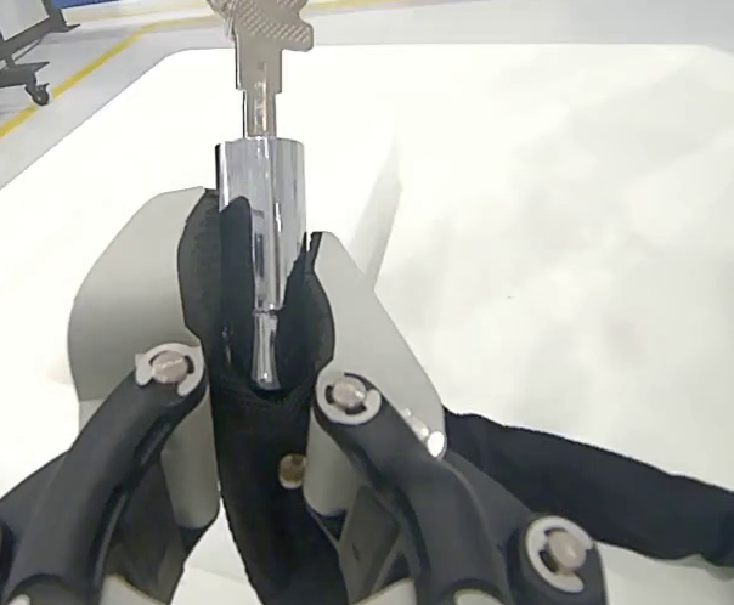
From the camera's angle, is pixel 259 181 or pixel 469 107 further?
pixel 469 107

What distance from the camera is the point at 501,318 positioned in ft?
1.05

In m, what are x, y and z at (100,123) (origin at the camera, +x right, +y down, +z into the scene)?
(-0.264, -0.178, 0.535)

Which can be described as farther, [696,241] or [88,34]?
[88,34]

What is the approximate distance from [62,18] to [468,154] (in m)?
3.89

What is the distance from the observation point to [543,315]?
32.2cm

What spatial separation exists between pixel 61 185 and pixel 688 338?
44.5 centimetres

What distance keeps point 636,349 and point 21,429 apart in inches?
11.19

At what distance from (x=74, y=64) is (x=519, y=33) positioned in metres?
2.18

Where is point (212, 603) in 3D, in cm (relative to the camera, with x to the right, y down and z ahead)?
(-5.7, 11.1, 21.5)

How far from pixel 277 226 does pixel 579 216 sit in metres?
0.30

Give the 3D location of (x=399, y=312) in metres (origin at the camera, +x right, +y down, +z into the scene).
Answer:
(0.017, 0.005, 0.327)

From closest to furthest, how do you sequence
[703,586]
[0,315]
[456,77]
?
[703,586] < [0,315] < [456,77]

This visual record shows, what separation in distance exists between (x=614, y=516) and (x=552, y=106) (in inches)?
14.54

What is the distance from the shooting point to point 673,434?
26.7 cm

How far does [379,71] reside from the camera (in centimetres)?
58.8

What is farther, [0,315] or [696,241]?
[696,241]

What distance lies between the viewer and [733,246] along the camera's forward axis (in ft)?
1.17

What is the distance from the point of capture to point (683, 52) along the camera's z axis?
22.21 inches

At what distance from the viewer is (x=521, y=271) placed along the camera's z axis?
349mm

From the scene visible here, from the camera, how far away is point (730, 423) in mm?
270

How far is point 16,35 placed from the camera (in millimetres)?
3064

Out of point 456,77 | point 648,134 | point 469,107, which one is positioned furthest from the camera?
point 456,77
